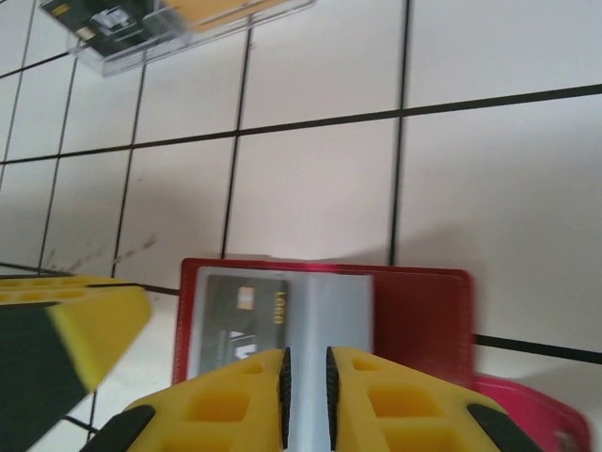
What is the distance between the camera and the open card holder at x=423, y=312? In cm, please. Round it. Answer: 16 centimeters
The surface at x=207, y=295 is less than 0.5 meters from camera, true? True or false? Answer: True
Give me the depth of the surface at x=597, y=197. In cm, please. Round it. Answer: 14 centimeters
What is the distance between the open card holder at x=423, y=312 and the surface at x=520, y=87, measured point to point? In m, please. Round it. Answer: 0.10 meters
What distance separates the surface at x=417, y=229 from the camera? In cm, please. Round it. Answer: 17 centimeters
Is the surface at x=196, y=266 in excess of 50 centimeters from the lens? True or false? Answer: False
